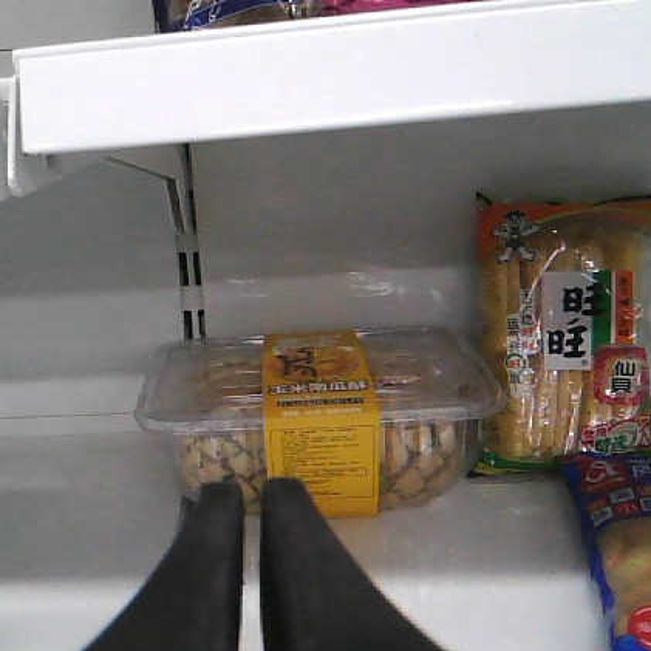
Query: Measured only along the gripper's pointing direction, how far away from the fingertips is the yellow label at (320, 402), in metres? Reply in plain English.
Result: For the fingertips to be even with the yellow label at (320, 402), the arm must advance 0.338 m.
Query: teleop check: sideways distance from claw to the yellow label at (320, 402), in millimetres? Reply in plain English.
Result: The side offset from the fingertips to the yellow label at (320, 402) works out to 49 mm right.
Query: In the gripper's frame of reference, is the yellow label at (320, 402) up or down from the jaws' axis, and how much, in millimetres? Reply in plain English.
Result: The gripper's vertical error to the yellow label at (320, 402), expressed in its own frame, is 135 mm down.
